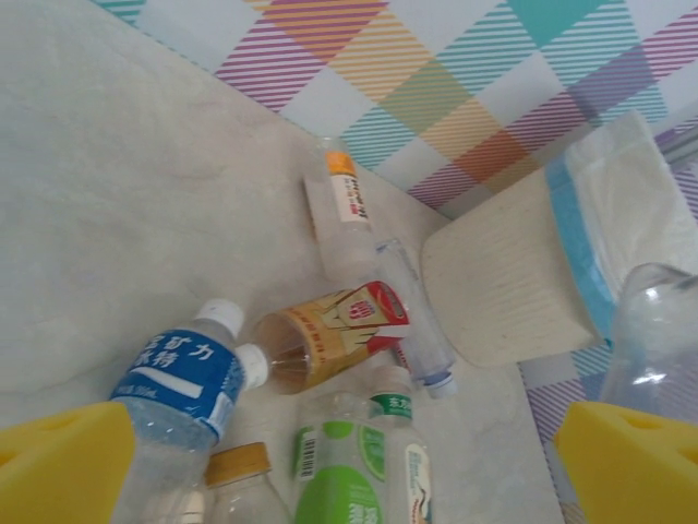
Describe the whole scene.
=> Several plastic drink bottles, some with colourful labels, are gathered on a pale, faintly marbled surface. A light-coloured container with a plastic liner lies to their right, and a multicoloured checked pattern fills the background. Yellow gripper tips show at the lower left and right edges.
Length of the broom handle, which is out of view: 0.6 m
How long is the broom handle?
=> 0.6 m
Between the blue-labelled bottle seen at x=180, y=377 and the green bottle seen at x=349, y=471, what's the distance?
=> ~0.139 metres
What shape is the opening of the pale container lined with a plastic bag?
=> Its opening looks round, though the bag folded over the rim hides part of it.
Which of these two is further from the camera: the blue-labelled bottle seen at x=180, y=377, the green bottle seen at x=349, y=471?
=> the green bottle
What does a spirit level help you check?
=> It helps you check whether a surface is perfectly horizontal or vertical.
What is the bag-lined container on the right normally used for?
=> Holding rubbish
